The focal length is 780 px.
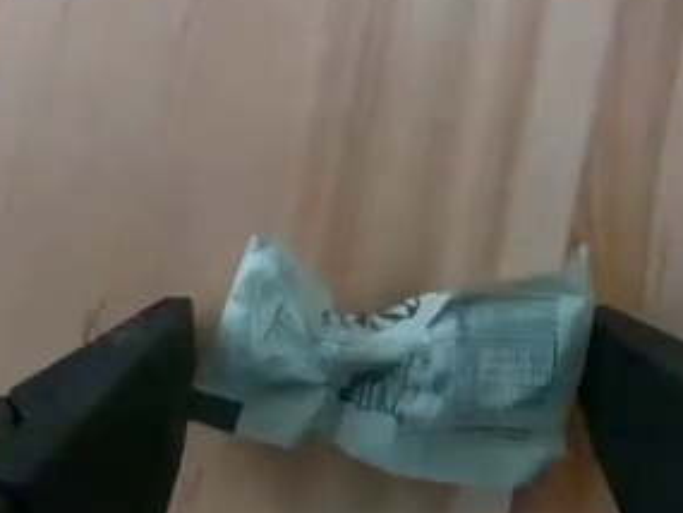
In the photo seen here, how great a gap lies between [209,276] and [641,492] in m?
0.064

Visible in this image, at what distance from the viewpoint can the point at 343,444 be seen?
10.6 cm

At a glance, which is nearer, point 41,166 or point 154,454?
point 154,454

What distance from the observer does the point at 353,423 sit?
0.105 metres

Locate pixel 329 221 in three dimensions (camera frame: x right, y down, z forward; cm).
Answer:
(-0.2, -0.5, 11.7)

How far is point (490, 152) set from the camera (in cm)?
11.7

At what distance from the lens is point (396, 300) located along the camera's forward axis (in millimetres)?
117

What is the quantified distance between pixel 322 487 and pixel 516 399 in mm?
34

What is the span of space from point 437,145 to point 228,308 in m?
0.039

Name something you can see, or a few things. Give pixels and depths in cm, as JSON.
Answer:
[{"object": "crumpled green-and-white Stevia sachet", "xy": [406, 382], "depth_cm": 10.3}]

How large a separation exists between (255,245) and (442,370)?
0.105 ft

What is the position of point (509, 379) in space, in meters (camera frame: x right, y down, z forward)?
(0.022, 0.016, 0.102)

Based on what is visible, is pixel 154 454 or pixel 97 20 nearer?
pixel 154 454

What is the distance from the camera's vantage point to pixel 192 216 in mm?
116

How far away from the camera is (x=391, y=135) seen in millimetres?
116

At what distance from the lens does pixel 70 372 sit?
0.255ft

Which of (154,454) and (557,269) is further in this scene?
(557,269)

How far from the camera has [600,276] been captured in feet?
0.386
